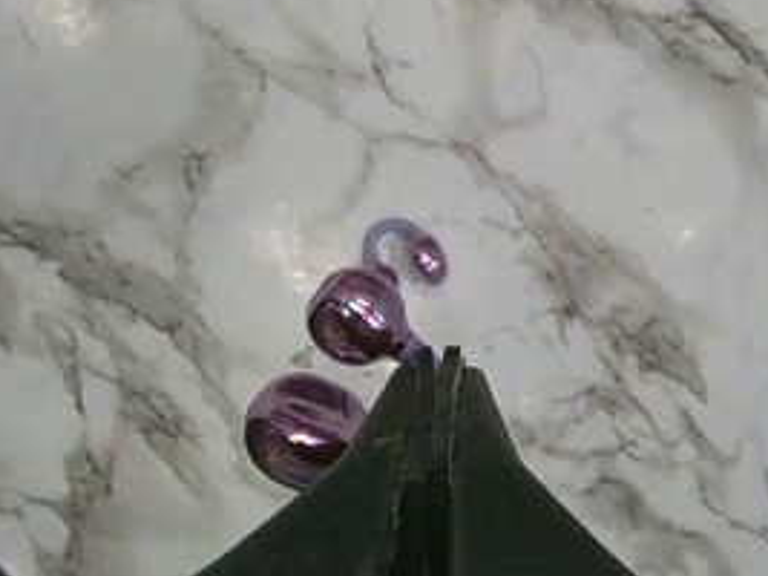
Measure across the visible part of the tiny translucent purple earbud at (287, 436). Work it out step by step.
Real size ~ 1.5 cm
Opposite edges: (258, 466), (338, 387)
Size in pixels = sqrt((338 - 258)**2 + (466 - 387)**2) = 112 px
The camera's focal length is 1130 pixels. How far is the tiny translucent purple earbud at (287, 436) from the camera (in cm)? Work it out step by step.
Distance = focal length * real size / size in pixels = 1130 * 1.5 / 112 = 15.1 cm
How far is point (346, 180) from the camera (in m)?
0.373
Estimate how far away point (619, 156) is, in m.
0.411
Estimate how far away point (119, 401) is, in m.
0.346
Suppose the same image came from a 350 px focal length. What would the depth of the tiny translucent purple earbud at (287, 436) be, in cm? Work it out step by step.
Distance = focal length * real size / size in pixels = 350 * 1.5 / 112 = 4.7 cm
